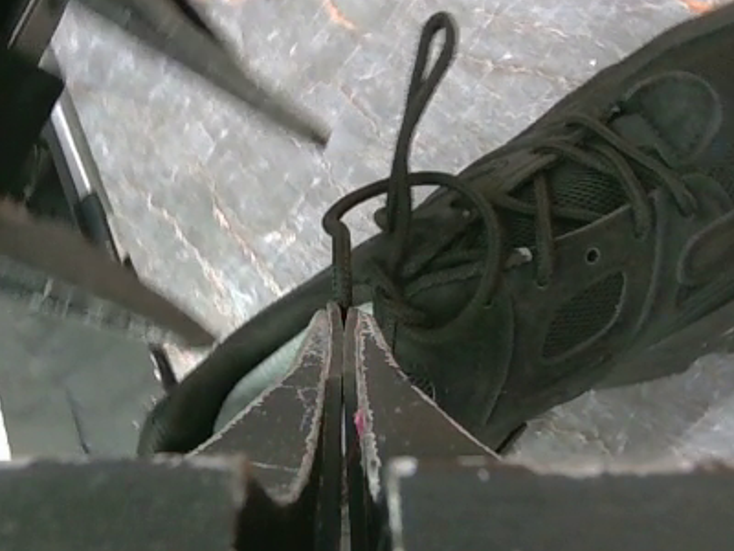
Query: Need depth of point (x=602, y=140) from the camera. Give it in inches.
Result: approximately 8.2 in
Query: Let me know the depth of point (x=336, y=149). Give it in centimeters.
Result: approximately 35.9 cm
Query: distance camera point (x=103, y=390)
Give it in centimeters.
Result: approximately 39.7 cm
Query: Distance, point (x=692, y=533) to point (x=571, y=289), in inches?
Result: approximately 6.3 in
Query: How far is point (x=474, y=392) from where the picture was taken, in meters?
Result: approximately 0.197 m
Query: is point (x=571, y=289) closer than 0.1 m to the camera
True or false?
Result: false
